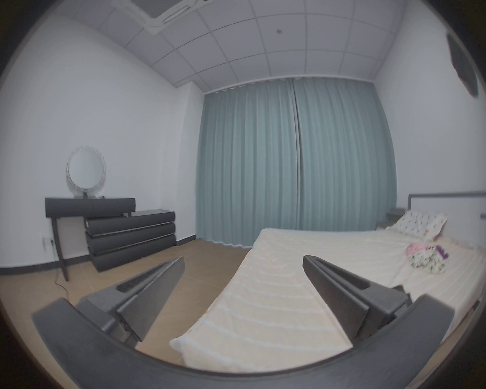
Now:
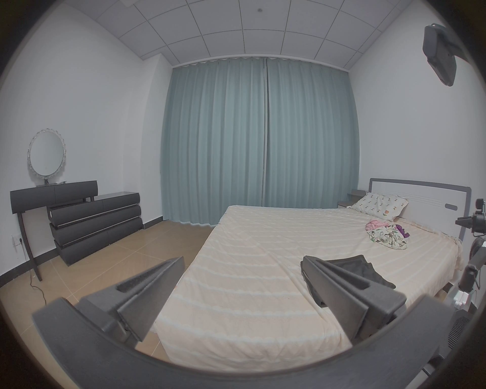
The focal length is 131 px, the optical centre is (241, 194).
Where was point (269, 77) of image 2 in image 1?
[297, 97]
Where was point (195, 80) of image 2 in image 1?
[226, 106]
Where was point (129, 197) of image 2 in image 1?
[164, 215]
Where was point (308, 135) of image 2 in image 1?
[341, 153]
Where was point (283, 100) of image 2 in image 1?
[313, 119]
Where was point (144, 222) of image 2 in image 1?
[178, 239]
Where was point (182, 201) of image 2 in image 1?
[216, 222]
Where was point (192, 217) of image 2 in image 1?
[224, 238]
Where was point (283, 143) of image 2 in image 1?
[317, 163]
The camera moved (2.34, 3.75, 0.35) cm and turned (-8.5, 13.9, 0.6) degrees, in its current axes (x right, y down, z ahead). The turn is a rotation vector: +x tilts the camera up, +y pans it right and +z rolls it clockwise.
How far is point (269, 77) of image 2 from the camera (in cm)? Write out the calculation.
Match in image 1: (297, 97)
Lens distortion: too large to triangulate
Estimated depth ≈ 165.2 cm
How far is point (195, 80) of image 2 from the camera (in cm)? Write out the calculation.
Match in image 1: (226, 106)
Lens distortion: too large to triangulate
Estimated depth ≈ 173.4 cm
